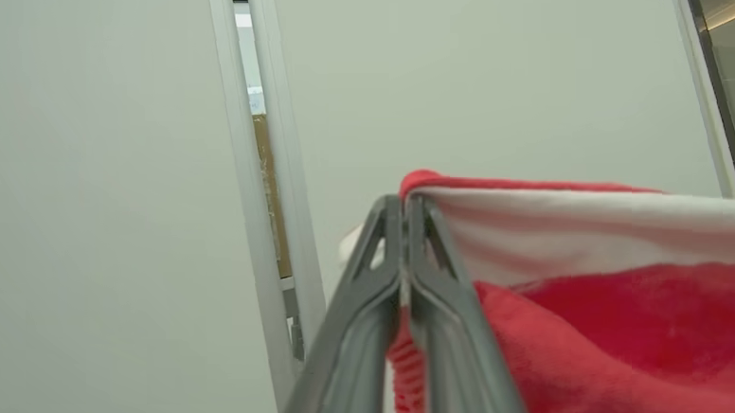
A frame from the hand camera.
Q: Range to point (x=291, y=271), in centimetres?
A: 65.2 centimetres
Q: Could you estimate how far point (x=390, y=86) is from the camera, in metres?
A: 0.736 metres
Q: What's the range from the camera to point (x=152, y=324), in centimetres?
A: 57.9 centimetres
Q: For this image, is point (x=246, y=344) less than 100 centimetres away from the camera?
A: yep
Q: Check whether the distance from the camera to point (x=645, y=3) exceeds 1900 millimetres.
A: nope
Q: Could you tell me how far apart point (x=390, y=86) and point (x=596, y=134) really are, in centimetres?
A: 44.4 centimetres
